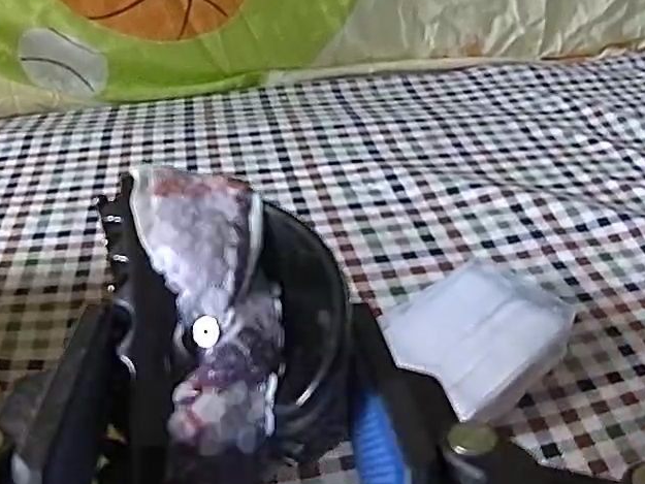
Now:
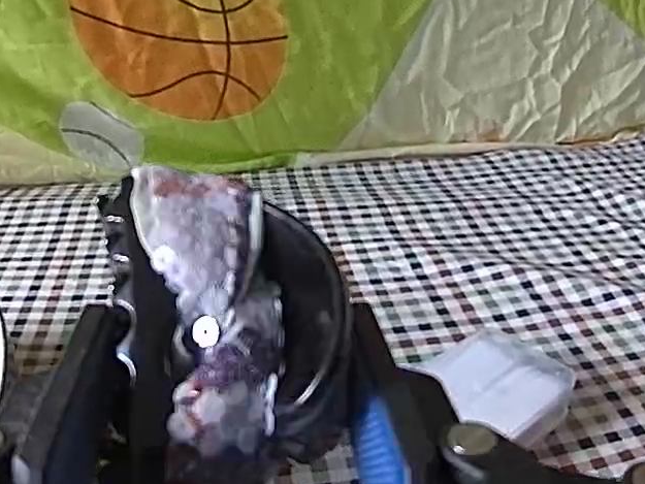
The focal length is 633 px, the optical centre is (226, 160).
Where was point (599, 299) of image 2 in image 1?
[593, 224]
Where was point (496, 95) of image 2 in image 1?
[478, 8]
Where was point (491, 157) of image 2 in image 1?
[474, 72]
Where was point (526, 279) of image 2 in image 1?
[516, 202]
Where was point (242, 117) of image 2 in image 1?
[208, 35]
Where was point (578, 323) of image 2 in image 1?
[572, 250]
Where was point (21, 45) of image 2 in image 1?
out of view
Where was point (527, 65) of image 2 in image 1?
out of view
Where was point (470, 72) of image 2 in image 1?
out of view
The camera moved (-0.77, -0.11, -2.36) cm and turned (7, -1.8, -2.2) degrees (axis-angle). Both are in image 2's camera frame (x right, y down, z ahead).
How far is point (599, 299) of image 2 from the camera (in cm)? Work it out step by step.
Same point in image 1: (593, 224)
Lens distortion: too large to triangulate
Depth by eye ≈ 29.5 cm
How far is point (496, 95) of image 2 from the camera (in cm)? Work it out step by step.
Same point in image 1: (478, 8)
Lens distortion: too large to triangulate
Depth by eye ≈ 49.6 cm
